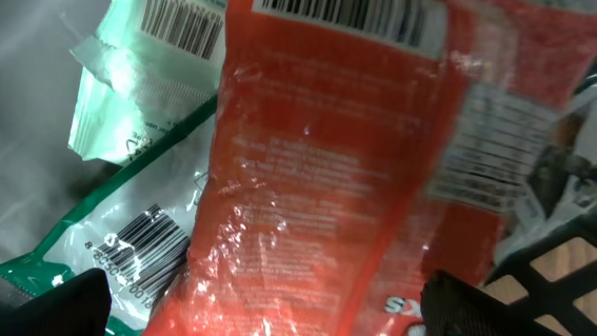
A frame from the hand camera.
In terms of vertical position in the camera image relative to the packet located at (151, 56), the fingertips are further down.
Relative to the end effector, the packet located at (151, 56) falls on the left.
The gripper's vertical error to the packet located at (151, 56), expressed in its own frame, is 0.06 metres up.
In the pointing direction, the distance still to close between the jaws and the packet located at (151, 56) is 0.04 metres.
